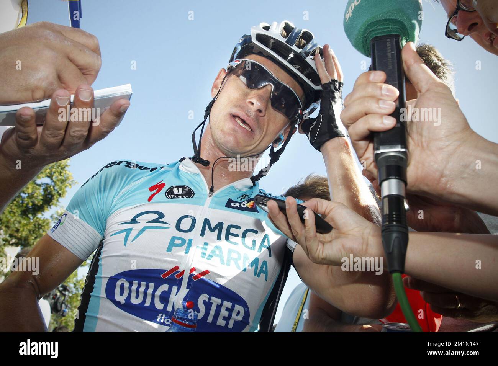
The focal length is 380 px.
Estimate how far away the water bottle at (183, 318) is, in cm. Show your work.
Edges: (166, 330), (197, 315)
True size ~ 5.5 cm
Size in pixels = sqrt((197 - 166)**2 + (330 - 315)**2) = 34 px
Distance = focal length * true size / size in pixels = 380 * 5.5 / 34 = 61.5 cm
